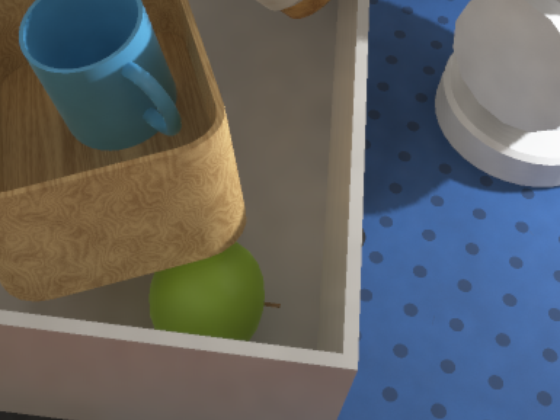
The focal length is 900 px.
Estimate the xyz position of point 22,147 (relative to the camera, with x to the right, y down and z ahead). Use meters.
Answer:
(-0.175, -0.043, 0.604)

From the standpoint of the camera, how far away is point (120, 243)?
0.491m

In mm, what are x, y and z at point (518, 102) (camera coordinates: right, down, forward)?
(164, -74, 620)

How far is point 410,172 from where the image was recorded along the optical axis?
67.0 cm

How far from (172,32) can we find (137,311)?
227mm

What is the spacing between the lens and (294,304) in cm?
59.4

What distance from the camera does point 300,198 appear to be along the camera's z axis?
64.1 centimetres

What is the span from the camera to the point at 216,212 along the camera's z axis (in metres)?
0.497

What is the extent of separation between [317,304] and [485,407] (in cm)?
12.2

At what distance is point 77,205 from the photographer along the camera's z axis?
0.465m

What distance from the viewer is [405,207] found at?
0.652 meters

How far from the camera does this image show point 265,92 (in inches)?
27.28

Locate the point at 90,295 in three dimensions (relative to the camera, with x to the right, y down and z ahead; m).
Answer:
(-0.123, 0.056, 0.581)

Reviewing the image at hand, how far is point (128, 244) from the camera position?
49.3 cm
